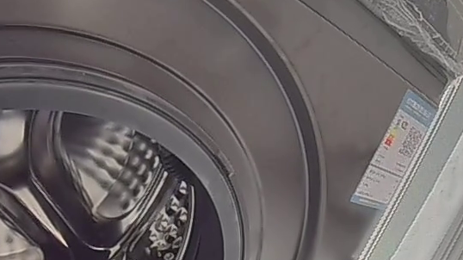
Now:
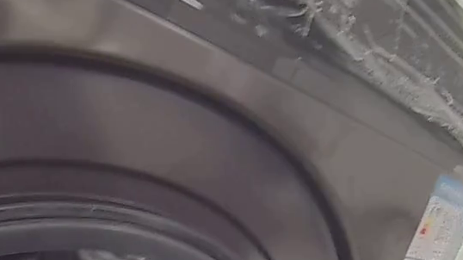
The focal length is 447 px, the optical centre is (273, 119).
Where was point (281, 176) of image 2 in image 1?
[258, 66]
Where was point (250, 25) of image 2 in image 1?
out of view
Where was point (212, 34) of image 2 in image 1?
out of view
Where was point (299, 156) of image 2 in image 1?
[275, 49]
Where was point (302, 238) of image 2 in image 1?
[273, 130]
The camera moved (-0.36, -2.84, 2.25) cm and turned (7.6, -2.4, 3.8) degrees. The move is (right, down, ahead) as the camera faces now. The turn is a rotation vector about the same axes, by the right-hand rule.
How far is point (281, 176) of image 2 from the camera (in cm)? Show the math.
In image 1: (258, 66)
Lens distortion: small
Without the rotation = (258, 66) rotated by (-7.6, 2.4, -3.8) degrees = (275, 126)
Disparity in y = 126 − 176 = -50 px
Pixels from centre = 126 − 119 = 7 px
Depth = (focal length × move down − pixels from centre × move ahead) ÷ disparity = (447 × (-2.84) − 7 × 2.25) ÷ (-50) = (-1269.48 − 15.75) ÷ (-50) = -1285.23 ÷ (-50) = 25.7 cm
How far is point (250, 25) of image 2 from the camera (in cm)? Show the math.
In image 1: out of view, so can't triangulate
Depth by eye ≈ 21.5 cm
